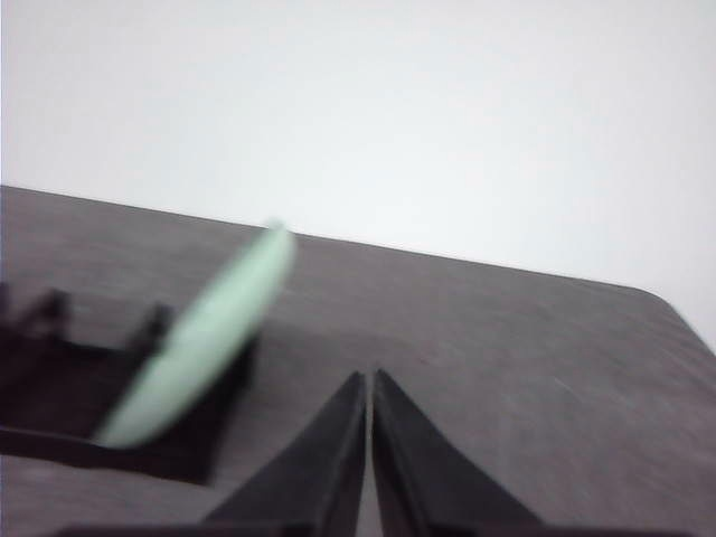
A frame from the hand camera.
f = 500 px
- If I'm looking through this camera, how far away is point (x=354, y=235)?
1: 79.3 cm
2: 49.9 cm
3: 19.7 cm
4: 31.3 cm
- 1: 79.3 cm
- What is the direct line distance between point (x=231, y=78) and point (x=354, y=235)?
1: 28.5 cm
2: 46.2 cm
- 1: 28.5 cm
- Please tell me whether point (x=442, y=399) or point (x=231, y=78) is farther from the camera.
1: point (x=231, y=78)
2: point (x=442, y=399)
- 1: point (x=231, y=78)
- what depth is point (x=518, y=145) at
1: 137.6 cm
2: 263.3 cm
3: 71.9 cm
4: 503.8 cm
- 3: 71.9 cm
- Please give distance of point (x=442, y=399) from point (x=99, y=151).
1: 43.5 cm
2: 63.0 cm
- 2: 63.0 cm
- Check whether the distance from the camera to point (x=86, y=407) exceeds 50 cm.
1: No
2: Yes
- 1: No
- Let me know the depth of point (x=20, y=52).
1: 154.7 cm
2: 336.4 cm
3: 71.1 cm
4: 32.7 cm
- 3: 71.1 cm
